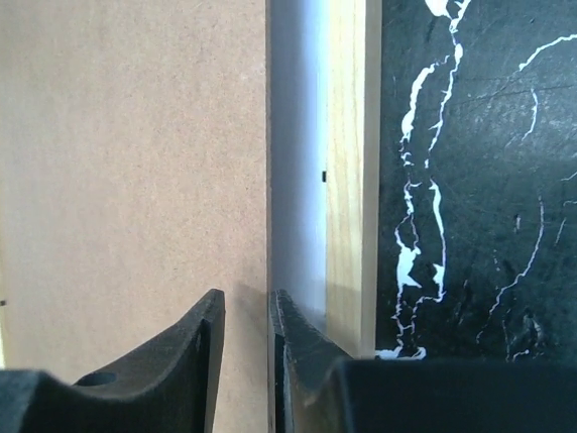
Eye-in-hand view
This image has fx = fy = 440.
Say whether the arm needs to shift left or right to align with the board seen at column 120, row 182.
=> My answer: left.
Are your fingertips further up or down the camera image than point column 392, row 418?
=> The fingertips are further up in the camera image.
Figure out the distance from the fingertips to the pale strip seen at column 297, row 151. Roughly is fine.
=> Around 7 centimeters, I'd say.
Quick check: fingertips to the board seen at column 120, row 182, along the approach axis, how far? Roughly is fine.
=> 11 centimeters in the pointing direction.
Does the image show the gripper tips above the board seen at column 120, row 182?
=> No.
